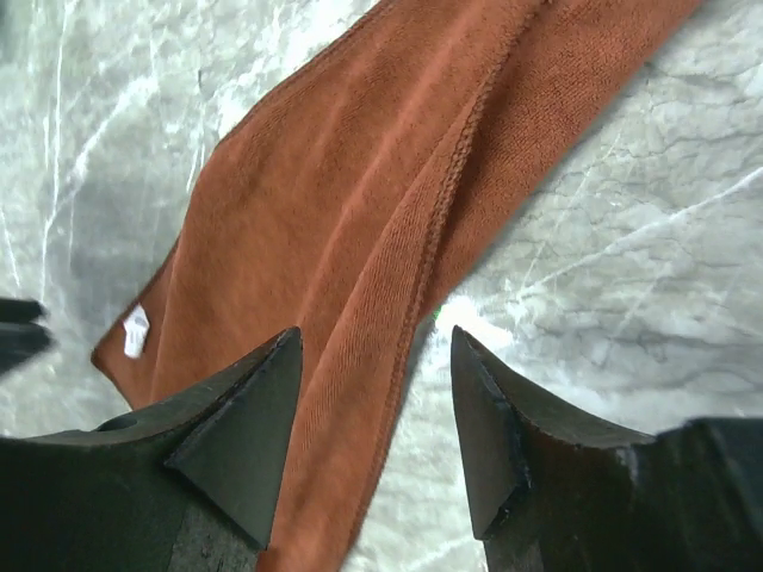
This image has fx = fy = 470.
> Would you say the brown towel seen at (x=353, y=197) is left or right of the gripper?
left
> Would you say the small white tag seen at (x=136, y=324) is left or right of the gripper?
left
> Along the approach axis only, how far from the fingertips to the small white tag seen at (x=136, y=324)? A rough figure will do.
9 cm
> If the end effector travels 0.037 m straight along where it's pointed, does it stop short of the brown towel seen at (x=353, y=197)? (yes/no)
yes
